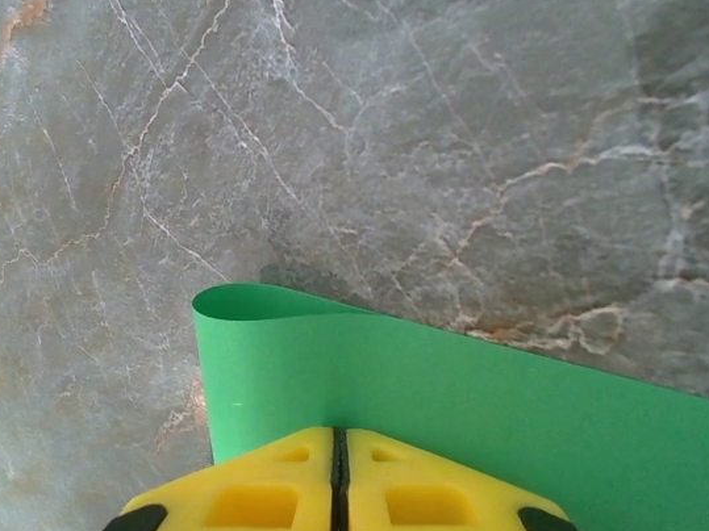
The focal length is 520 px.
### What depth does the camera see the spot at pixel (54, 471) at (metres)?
0.182 metres.

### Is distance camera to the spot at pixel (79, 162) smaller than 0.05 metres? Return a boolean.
False

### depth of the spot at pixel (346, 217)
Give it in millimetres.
81 millimetres.

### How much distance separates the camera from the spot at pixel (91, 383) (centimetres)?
14.7 centimetres.

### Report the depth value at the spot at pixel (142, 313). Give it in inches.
4.8 inches.

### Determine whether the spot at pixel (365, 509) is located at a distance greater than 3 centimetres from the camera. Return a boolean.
True

